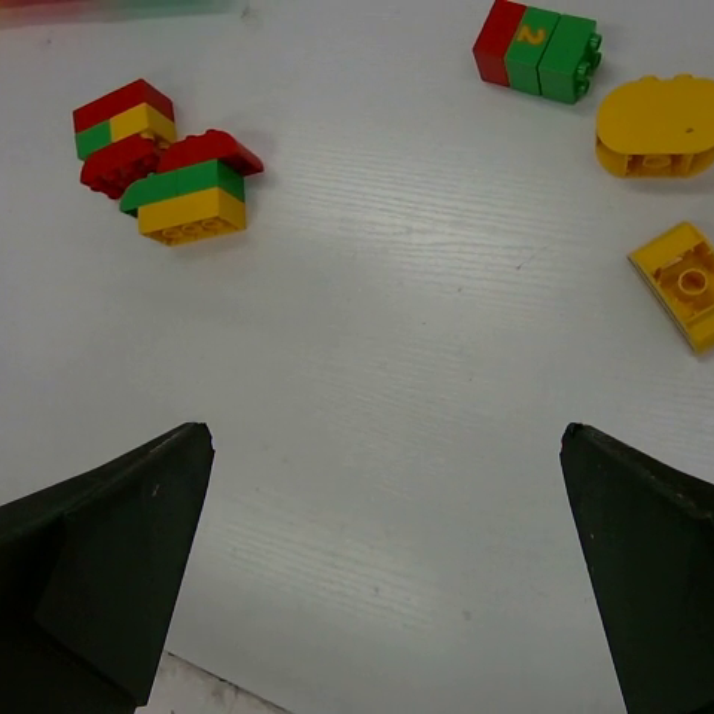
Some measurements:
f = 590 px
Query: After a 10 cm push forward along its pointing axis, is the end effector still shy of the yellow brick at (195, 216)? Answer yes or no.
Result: Yes.
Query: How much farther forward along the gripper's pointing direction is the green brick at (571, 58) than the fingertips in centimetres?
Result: 23.2
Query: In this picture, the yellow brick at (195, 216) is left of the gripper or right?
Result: left
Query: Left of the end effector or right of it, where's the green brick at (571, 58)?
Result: right
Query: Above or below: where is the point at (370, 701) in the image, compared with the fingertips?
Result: Below.
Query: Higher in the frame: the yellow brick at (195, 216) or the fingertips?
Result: The yellow brick at (195, 216).
